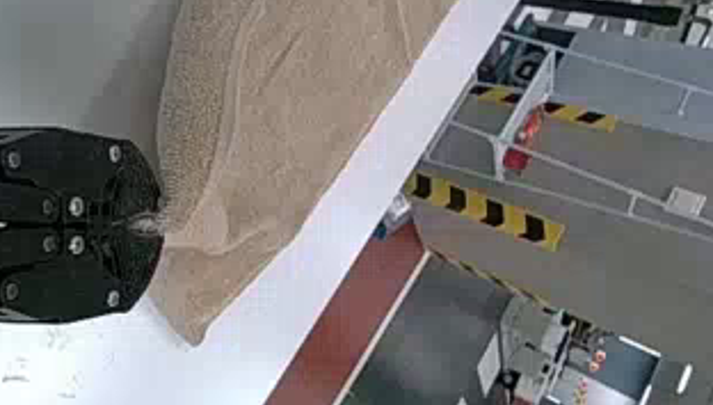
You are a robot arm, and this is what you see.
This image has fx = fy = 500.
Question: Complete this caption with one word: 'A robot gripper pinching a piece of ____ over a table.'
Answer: Fabric

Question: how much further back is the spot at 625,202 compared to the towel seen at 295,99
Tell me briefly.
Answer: 5.7 ft.

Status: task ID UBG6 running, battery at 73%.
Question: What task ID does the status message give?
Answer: The task ID is UBG6.

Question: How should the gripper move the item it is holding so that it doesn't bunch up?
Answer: Keep a firm grip on the edge and pull it slowly and smoothly.

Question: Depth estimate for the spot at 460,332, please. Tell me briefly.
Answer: Maybe 16.1 ft.

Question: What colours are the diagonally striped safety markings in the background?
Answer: Yellow and black

